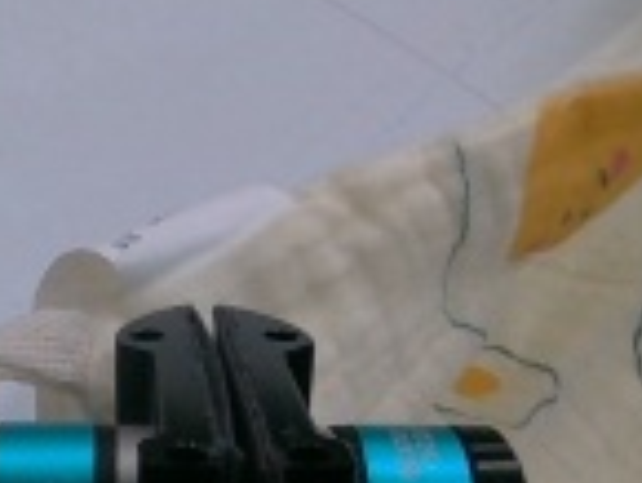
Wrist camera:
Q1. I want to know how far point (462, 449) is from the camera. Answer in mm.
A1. 89

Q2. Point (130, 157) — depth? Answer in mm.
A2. 227

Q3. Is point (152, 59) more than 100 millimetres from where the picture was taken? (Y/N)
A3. Y

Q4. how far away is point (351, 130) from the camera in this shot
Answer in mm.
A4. 260

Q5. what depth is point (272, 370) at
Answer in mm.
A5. 96

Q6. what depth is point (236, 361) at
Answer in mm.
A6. 99

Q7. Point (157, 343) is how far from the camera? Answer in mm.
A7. 101

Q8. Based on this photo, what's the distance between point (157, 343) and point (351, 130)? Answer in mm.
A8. 165

